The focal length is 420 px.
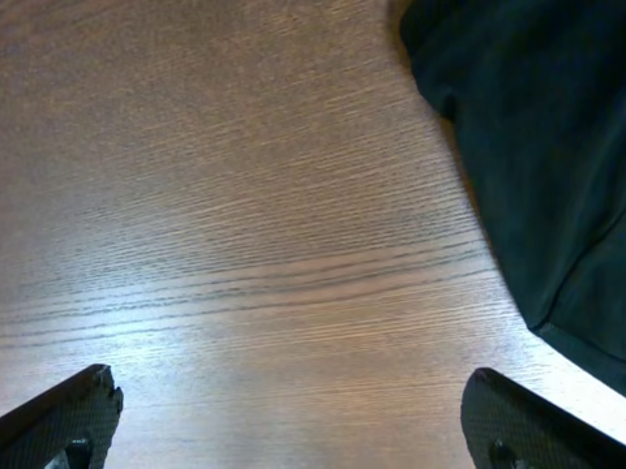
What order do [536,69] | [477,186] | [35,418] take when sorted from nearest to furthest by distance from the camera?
[35,418]
[536,69]
[477,186]

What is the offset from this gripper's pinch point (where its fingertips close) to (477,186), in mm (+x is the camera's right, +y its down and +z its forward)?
(73, -54, 84)

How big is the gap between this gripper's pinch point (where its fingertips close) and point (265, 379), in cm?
19.0

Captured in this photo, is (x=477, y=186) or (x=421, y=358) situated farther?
(x=421, y=358)

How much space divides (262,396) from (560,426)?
0.24 metres

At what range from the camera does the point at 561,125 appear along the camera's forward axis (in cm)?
16.4

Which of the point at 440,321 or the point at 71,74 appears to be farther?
the point at 440,321

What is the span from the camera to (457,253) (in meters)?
0.21

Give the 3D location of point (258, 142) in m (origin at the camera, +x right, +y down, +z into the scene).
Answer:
(-0.025, -0.043, 0.195)

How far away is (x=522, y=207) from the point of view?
0.597ft

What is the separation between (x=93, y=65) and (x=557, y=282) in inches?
9.30

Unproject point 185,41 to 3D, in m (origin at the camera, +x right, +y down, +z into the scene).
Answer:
(-0.054, -0.083, 0.177)

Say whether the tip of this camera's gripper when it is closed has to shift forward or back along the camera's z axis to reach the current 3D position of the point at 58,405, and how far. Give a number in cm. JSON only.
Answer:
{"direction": "back", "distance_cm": 2.5}

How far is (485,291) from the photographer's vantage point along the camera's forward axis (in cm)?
22.0

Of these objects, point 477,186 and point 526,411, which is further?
point 477,186

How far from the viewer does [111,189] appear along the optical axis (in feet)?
0.71

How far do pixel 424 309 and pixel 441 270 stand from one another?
0.03m

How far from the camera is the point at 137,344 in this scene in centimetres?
27.3

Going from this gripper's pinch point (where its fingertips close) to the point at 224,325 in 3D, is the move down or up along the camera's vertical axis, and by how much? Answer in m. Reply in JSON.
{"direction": "down", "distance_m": 0.020}

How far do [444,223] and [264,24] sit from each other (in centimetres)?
11.9

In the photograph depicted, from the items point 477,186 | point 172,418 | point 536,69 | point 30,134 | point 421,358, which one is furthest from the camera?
point 172,418

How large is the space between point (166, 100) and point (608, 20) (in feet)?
0.57

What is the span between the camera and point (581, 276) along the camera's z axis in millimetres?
203

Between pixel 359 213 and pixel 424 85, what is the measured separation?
0.223ft

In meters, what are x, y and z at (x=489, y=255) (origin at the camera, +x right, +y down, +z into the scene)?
(0.085, 0.010, 0.210)

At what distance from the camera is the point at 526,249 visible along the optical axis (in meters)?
0.19

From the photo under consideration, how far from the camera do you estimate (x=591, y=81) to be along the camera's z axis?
156 millimetres
